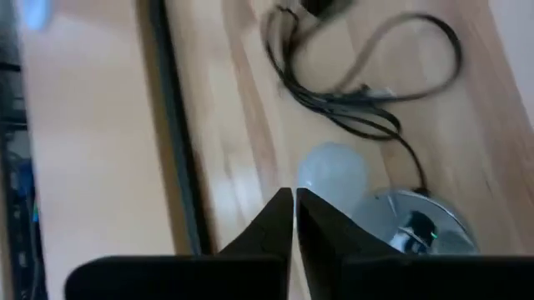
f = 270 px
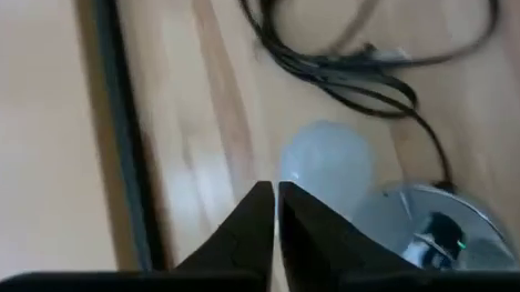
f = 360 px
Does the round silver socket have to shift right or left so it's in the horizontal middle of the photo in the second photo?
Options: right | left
left
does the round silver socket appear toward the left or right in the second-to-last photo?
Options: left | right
right
